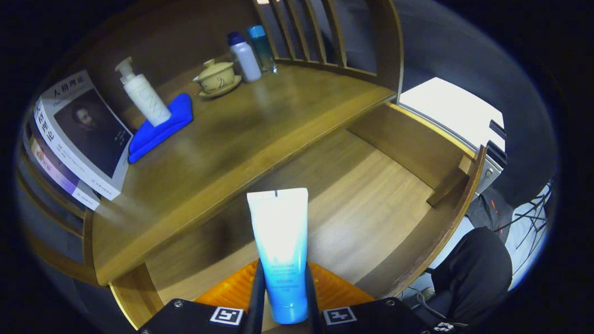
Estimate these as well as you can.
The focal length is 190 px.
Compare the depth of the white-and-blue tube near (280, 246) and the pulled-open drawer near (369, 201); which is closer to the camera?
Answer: The white-and-blue tube.
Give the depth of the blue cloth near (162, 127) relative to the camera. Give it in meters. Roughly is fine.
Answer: 0.23 meters.
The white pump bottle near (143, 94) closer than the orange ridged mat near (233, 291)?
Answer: Nope.
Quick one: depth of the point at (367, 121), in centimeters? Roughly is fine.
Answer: 28 centimeters.
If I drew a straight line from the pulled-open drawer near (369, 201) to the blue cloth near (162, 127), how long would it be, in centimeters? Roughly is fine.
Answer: 34 centimeters.
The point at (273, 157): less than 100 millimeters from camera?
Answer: Nope.
